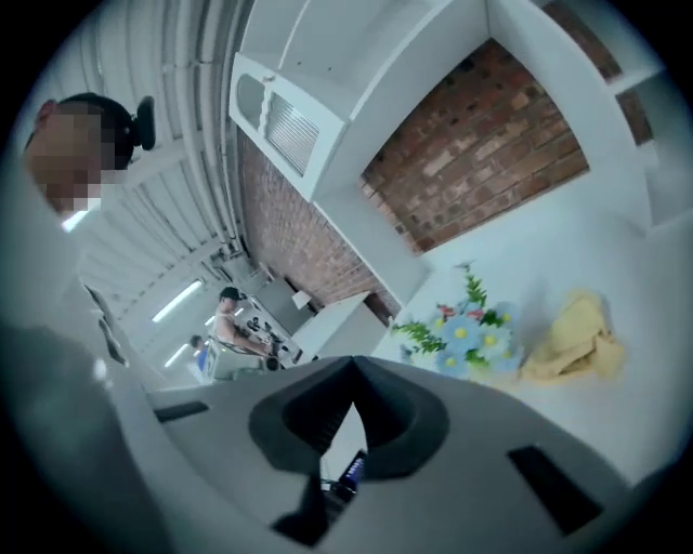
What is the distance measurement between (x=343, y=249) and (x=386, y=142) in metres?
0.721

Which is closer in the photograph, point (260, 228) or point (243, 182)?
point (243, 182)

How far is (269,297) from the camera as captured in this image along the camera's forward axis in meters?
2.199

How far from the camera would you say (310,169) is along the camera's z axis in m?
0.429

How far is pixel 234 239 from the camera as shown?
2.372m

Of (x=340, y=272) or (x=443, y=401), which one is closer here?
(x=443, y=401)

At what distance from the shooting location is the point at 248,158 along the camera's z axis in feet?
3.836

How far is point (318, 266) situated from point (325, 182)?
1.097m

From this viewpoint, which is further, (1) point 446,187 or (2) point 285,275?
(2) point 285,275

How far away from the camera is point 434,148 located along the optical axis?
0.444 m

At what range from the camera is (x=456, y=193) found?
0.495 meters

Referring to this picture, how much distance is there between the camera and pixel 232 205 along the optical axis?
172.3 centimetres

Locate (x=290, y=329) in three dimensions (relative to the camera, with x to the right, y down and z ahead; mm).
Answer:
(-836, 758, 2133)

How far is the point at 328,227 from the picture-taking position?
109.7 centimetres

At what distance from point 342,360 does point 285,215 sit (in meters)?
1.500

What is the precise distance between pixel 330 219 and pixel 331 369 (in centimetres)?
52.0

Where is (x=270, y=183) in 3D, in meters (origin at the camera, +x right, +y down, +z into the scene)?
(-0.683, -0.775, 1.195)
